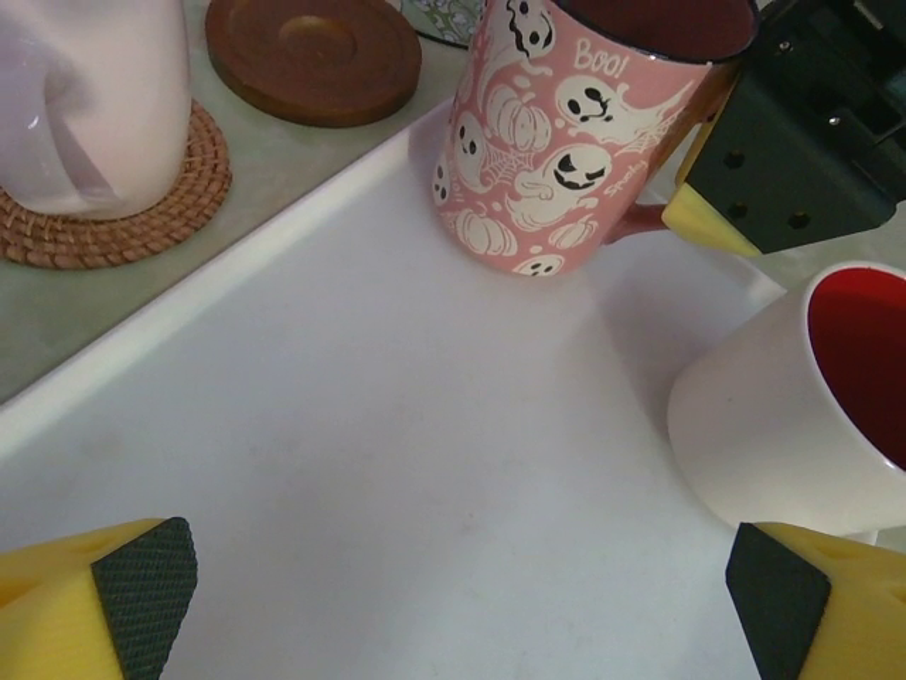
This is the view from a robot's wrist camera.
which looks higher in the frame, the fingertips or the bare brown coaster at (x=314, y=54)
the bare brown coaster at (x=314, y=54)
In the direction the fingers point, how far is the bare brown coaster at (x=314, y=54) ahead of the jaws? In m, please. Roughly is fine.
around 0.25 metres
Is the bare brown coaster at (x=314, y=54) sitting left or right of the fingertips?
left
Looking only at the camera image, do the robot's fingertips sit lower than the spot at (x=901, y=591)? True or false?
false
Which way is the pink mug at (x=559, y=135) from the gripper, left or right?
right
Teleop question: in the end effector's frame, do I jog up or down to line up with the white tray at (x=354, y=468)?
down
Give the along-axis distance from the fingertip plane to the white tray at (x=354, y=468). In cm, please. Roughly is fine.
around 8 centimetres
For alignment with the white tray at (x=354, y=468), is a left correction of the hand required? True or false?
true
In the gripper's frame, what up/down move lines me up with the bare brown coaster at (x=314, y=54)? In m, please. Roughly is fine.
up 0.06 metres
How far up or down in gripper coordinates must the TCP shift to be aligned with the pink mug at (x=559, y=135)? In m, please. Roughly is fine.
up 0.04 metres
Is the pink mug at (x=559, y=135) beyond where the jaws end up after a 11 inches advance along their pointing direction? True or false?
false
